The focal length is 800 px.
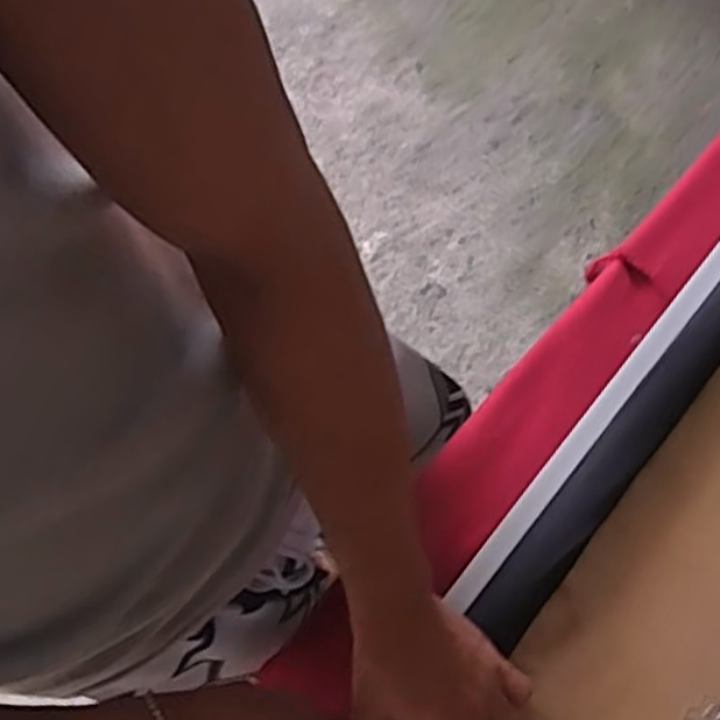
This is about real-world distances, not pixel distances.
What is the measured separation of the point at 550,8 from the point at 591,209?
43.3 cm

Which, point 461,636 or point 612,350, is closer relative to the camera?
point 461,636

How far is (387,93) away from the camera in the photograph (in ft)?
5.305

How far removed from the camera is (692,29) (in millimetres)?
1536

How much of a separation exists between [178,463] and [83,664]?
0.158 meters

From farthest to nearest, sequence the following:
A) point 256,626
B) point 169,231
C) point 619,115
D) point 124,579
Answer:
point 619,115
point 256,626
point 124,579
point 169,231

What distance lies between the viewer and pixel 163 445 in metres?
0.337

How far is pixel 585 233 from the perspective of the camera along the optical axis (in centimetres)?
144.2

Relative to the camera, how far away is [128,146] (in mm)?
271

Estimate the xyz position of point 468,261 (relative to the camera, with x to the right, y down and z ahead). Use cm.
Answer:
(20.0, -17.0, 145.6)

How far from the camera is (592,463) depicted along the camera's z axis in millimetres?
533

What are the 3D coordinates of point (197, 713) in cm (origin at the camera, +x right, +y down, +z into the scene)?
(-8.6, 18.9, 42.1)

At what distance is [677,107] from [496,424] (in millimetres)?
1139

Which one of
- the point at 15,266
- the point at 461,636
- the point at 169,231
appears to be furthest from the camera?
the point at 461,636

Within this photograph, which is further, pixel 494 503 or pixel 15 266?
pixel 494 503

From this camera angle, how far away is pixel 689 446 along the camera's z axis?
0.522 m

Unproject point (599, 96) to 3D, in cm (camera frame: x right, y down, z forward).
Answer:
(45.3, -48.7, 153.2)

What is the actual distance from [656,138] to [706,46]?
0.210 metres

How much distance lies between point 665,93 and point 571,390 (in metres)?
1.132

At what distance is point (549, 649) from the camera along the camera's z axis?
1.593 ft

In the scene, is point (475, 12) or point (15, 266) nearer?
point (15, 266)

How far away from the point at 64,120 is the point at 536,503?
1.281 feet

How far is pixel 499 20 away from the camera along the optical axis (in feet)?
5.310
